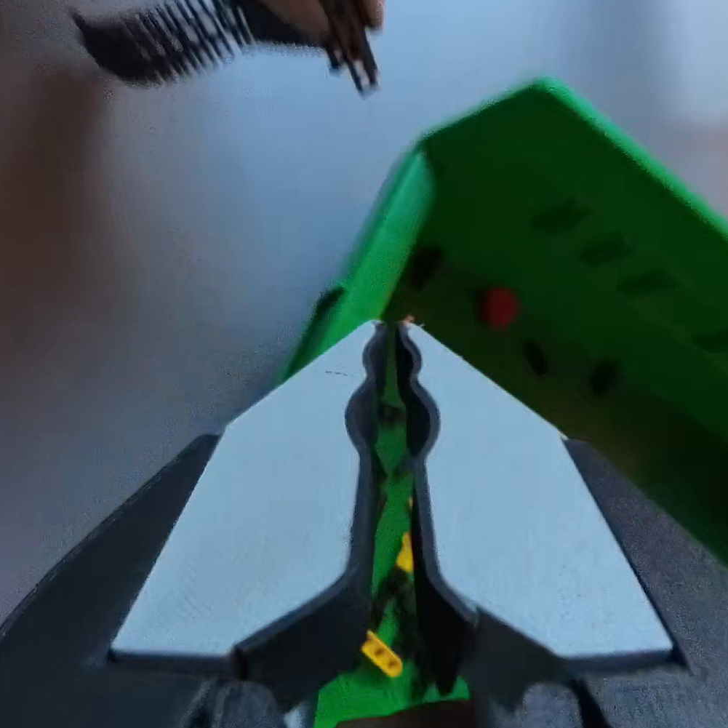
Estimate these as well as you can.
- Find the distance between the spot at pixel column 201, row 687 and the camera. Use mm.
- 61 millimetres
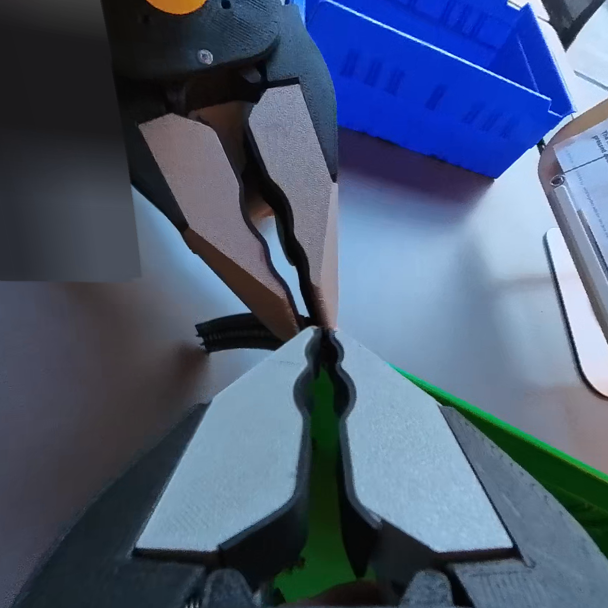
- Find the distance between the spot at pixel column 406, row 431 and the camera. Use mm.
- 84 millimetres
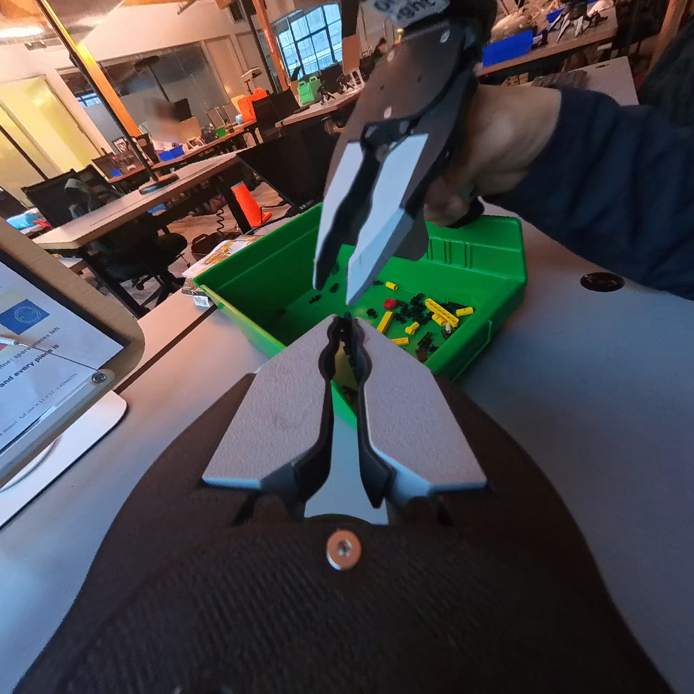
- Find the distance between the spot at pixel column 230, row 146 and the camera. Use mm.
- 4436 millimetres
